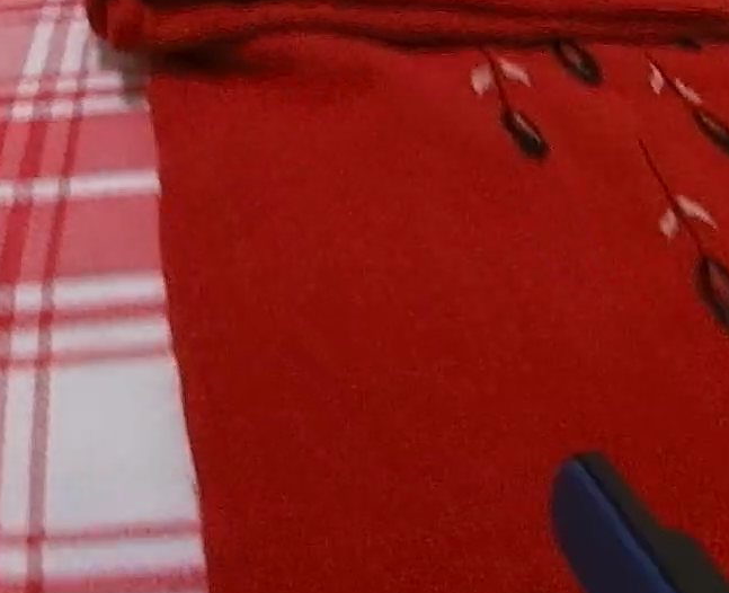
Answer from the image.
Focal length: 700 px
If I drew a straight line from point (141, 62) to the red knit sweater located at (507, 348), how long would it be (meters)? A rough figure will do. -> 0.17 m or so.
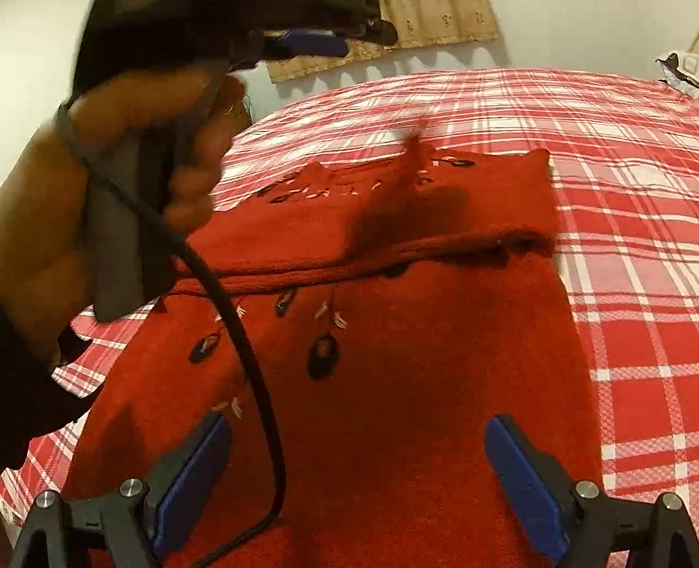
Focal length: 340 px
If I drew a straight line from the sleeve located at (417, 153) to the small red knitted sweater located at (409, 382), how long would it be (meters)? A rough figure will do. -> 0.31 m or so.
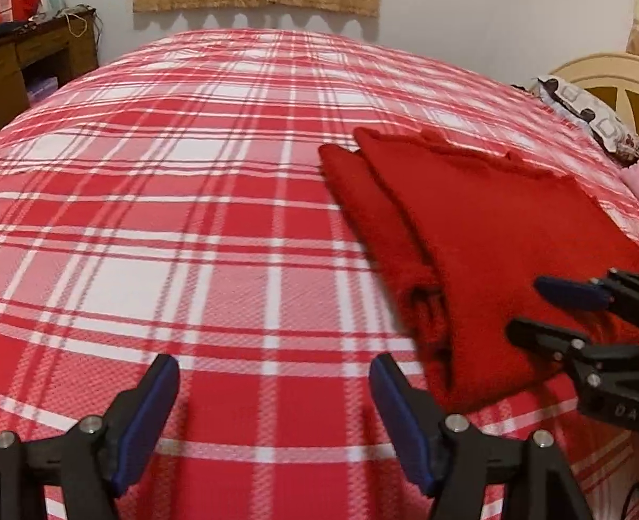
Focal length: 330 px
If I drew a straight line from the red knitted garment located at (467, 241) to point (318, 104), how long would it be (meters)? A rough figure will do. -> 0.29 m or so.
